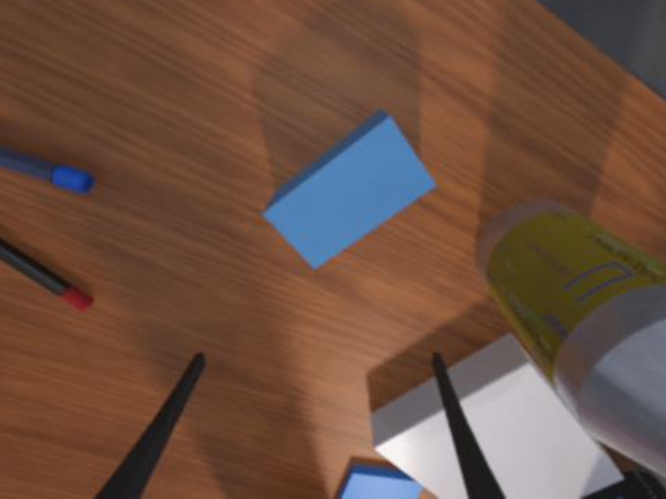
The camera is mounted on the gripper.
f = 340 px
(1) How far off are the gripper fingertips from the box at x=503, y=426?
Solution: About 14.5 centimeters from the box at x=503, y=426.
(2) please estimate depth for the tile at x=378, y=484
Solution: The tile at x=378, y=484 sits about 23.6 centimeters away.
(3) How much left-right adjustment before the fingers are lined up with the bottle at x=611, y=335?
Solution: About 8.0 centimeters right, I think.
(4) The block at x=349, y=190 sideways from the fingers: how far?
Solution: Roughly 1.0 centimeters right for the block at x=349, y=190.
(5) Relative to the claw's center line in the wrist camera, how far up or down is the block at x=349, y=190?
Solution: 4.3 centimeters up.
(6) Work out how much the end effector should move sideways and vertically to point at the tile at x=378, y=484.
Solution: Move 2.8 centimeters right and 17.9 centimeters down to align with the tile at x=378, y=484.
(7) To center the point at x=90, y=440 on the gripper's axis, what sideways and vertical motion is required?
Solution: 15.6 centimeters left and 12.9 centimeters down, then it's aligned.
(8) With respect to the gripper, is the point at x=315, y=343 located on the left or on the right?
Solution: left
